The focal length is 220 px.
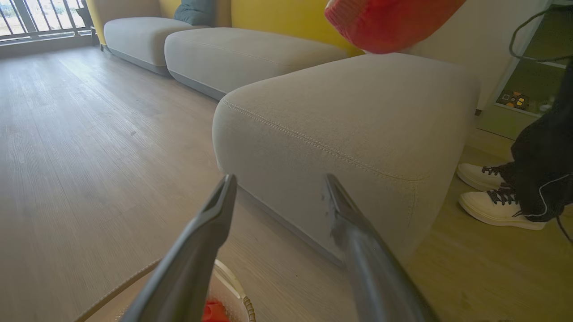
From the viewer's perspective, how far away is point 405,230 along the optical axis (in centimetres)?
36.8

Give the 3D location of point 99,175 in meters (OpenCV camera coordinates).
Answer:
(-0.677, 0.078, 0.782)

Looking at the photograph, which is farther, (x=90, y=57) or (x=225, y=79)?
(x=90, y=57)

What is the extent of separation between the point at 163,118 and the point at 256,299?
39.61 inches

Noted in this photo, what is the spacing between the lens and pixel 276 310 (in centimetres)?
48.0

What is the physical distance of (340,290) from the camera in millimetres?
522

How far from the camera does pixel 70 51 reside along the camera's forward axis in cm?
220.0

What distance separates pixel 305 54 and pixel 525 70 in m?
1.306

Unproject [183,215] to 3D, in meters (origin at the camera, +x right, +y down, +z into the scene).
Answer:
(-0.309, 0.188, 0.667)

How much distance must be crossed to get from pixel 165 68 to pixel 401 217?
1726mm

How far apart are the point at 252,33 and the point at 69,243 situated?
1319 mm

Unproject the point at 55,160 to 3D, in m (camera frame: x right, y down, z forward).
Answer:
(-0.906, 0.026, 0.827)

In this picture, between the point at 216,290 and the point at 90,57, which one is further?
the point at 90,57

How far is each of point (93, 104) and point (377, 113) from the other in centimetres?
152.7

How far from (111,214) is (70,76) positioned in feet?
5.371

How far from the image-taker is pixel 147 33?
1445mm

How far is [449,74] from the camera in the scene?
83.7 centimetres

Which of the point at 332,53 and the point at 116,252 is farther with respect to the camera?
the point at 332,53

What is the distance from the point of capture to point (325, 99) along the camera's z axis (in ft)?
1.678

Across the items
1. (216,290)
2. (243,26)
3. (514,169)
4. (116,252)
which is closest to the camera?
(216,290)

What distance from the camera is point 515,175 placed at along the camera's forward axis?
2.380ft

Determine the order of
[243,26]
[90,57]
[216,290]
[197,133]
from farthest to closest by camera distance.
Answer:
[90,57] → [243,26] → [197,133] → [216,290]

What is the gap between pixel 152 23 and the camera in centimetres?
158.4
